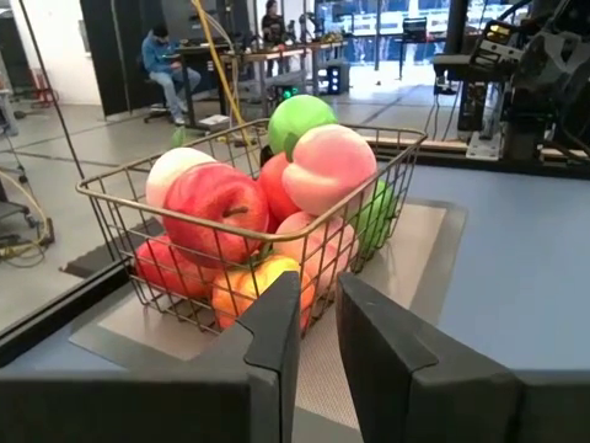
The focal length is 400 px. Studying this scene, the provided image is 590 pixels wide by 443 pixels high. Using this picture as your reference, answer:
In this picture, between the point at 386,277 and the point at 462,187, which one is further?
the point at 462,187

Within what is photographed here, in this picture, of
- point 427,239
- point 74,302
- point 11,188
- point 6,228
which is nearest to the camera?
point 74,302

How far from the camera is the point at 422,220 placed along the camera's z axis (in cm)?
51.5

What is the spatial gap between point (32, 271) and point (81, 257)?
237mm

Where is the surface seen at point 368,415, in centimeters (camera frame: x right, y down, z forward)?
(1.5, 3.9, 8.0)

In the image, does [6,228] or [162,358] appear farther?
[6,228]

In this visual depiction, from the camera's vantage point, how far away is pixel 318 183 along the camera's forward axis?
0.32m

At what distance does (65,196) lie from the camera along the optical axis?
292.3 cm

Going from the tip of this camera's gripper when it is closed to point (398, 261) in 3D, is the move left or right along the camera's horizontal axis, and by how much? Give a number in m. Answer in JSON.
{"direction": "right", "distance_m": 0.104}

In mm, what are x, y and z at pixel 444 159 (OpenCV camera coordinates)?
(262, -109, 709)

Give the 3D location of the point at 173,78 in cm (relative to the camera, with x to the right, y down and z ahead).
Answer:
(-143.2, -169.0, 465.4)

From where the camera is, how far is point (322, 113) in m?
0.42

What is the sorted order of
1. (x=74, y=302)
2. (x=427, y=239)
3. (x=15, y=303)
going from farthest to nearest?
(x=15, y=303)
(x=427, y=239)
(x=74, y=302)

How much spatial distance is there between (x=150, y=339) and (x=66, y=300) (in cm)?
9.8

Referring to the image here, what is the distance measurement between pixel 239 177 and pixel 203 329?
13.8cm

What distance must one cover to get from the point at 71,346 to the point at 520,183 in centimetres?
63.0

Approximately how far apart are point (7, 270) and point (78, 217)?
0.63m

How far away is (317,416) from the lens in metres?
0.26

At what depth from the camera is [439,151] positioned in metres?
0.74

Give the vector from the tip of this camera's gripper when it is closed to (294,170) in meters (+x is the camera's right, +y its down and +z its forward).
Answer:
(-0.007, -0.062, 0.221)

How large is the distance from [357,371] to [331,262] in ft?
0.71

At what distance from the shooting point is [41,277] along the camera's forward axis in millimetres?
1932

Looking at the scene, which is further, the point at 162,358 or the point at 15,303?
the point at 15,303

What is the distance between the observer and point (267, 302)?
85mm

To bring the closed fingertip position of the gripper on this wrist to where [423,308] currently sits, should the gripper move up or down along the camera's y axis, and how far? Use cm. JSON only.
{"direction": "down", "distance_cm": 5.7}

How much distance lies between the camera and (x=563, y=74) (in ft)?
1.38

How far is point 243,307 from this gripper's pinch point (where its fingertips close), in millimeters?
197
